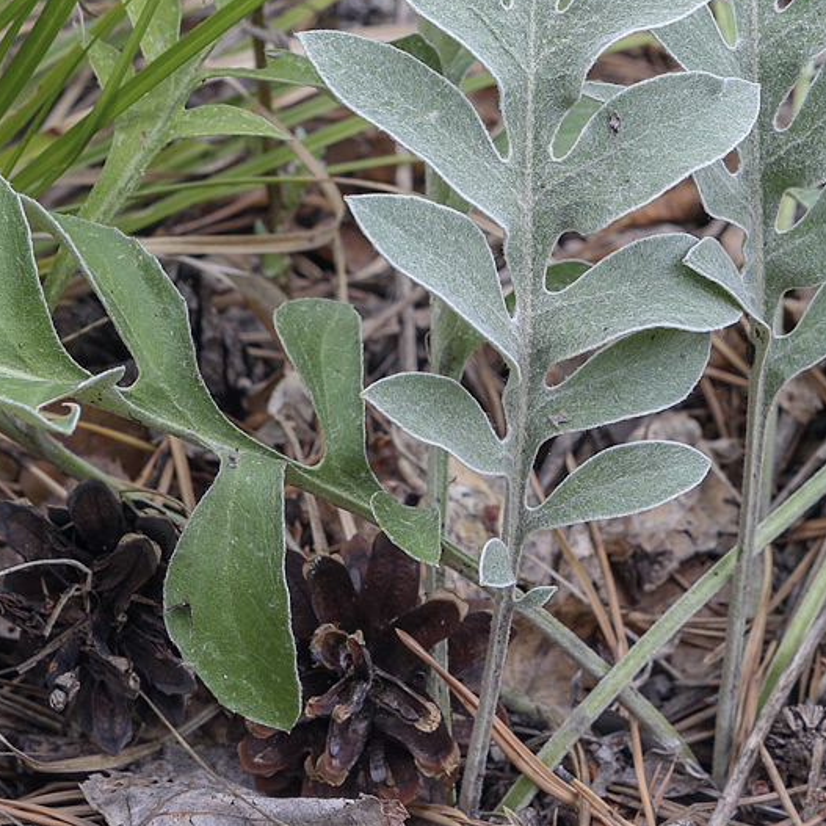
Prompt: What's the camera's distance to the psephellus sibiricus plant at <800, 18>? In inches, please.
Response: 12.6 inches

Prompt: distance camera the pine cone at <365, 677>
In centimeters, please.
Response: 31.5 centimeters

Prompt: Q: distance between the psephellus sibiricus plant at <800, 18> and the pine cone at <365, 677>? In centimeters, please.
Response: 13.2 centimeters

